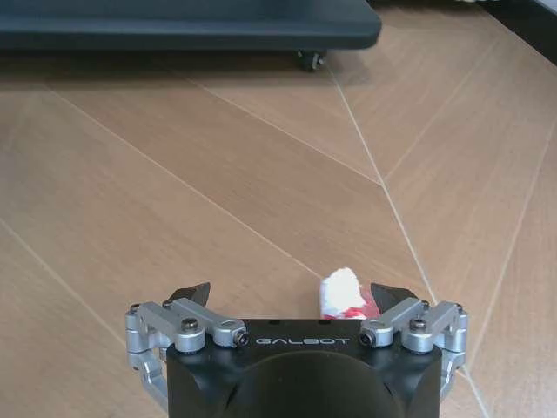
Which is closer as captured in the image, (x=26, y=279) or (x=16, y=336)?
(x=16, y=336)

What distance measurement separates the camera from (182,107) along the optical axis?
1.403 feet

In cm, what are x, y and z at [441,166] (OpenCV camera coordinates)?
(20.5, -5.5, 41.6)

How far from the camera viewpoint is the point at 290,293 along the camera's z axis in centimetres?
29.2

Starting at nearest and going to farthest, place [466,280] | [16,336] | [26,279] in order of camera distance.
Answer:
[16,336] < [26,279] < [466,280]

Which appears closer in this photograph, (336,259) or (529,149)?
(336,259)

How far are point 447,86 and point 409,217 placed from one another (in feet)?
0.99

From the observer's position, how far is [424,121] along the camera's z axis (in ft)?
1.55

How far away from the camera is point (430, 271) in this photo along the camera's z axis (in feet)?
1.05

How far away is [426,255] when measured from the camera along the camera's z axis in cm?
33.0

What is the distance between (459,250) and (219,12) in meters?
0.38

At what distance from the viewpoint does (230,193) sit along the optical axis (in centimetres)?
35.1

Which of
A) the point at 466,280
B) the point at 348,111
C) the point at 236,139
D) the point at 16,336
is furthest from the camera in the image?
the point at 348,111

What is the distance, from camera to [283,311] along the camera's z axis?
28.2 centimetres

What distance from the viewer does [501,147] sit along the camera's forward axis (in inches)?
18.01

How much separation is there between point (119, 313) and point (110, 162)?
17.0cm

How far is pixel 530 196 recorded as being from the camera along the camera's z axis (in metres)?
0.40

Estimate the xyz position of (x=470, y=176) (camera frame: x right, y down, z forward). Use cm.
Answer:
(23.9, -4.3, 41.2)

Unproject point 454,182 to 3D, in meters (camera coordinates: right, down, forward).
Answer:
(0.213, -0.035, 0.400)

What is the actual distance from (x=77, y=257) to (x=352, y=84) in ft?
1.39

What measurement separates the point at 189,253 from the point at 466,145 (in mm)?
384

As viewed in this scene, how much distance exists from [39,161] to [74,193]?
0.06 m

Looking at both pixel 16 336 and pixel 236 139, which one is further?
pixel 236 139
